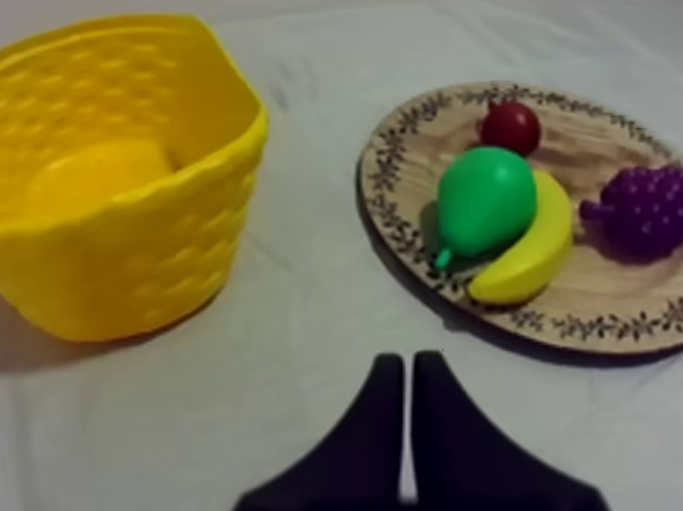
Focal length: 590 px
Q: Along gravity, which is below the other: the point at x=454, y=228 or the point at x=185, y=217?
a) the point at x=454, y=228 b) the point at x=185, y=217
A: a
